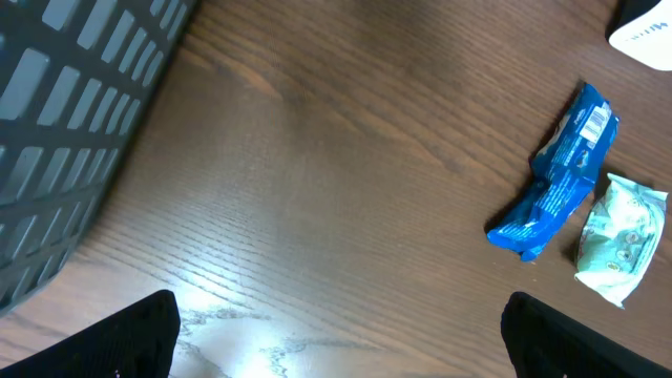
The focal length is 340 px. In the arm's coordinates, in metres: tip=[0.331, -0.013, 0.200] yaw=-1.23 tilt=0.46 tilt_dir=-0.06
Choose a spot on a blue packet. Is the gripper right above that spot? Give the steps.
Blue packet: pixel (565, 164)
Spot straight below the gripper: (291, 220)
Error right in the picture ≈ 0.239 m
Error up in the picture ≈ 0.051 m
Picture right, in the arm's axes = (cos(yaw), sin(yaw)) = (cos(-1.23), sin(-1.23)) = (0.334, -0.942)
Picture up, in the arm's axes = (-sin(yaw), cos(yaw)) = (0.942, 0.334)
Move = error right · picture right + error up · picture up = 0.239 · (0.334, -0.942) + 0.051 · (0.942, 0.334) = (0.128, -0.208) m
New position = tip + move = (0.331, -0.013) + (0.128, -0.208) = (0.459, -0.221) m
Length of the move = √(0.128² + (-0.208)²) = 0.244 m
Lined up (within 0.02 m)? 0.244 ≥ 0.02, so no
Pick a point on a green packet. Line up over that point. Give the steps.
Green packet: pixel (626, 219)
Spot straight below the gripper: (291, 220)
Error right in the picture ≈ 0.318 m
Error up in the picture ≈ -0.001 m
Picture right, in the arm's axes = (cos(yaw), sin(yaw)) = (cos(-1.23), sin(-1.23)) = (0.334, -0.942)
Picture up, in the arm's axes = (-sin(yaw), cos(yaw)) = (0.942, 0.334)
Move = error right · picture right + error up · picture up = 0.318 · (0.334, -0.942) + (-0.001) · (0.942, 0.334) = (0.105, -0.300) m
New position = tip + move = (0.331, -0.013) + (0.105, -0.300) = (0.436, -0.313) m
Length of the move = √(0.105² + (-0.300)²) = 0.318 m
Lined up before the move (within 0.02 m)? 0.318 ≥ 0.02, so no
